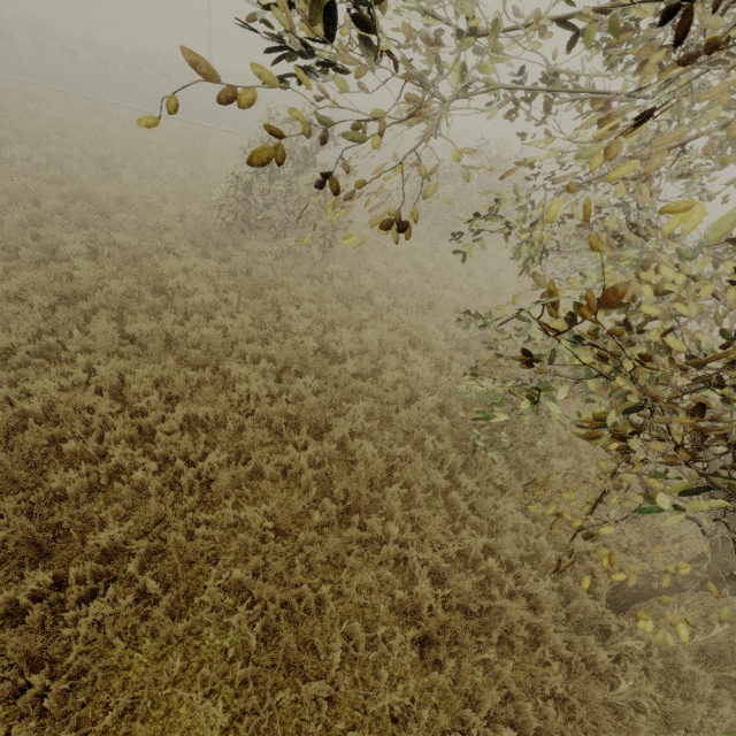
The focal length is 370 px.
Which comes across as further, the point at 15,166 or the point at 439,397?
the point at 15,166

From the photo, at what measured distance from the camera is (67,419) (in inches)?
221

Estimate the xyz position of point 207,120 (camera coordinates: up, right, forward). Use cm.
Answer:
(1414, -915, 2100)

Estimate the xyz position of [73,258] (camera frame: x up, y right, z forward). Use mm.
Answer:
(2614, -7020, 8758)

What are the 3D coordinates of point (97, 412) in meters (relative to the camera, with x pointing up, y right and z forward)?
(-0.72, -4.43, 6.02)

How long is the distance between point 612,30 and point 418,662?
19.3 ft

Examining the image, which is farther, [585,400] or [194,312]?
[194,312]

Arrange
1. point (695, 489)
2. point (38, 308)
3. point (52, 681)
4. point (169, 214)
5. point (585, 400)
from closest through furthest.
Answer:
point (695, 489) → point (585, 400) → point (52, 681) → point (38, 308) → point (169, 214)

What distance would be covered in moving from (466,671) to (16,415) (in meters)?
7.31

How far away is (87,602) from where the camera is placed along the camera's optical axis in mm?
4293

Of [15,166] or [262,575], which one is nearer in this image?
[262,575]

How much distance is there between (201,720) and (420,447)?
15.5 feet

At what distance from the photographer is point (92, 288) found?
25.9 ft

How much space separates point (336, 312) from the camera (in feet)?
29.9

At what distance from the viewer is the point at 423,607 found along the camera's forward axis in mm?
4730

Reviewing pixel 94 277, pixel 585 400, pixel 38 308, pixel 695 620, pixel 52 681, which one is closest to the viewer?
pixel 585 400

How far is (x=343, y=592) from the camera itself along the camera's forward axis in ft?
16.0

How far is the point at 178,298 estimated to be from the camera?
8477 millimetres

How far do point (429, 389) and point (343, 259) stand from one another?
5.63 m

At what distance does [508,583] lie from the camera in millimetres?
5172

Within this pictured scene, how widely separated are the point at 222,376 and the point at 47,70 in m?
28.0

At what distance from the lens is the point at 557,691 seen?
429 centimetres

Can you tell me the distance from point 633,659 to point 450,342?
6693 millimetres
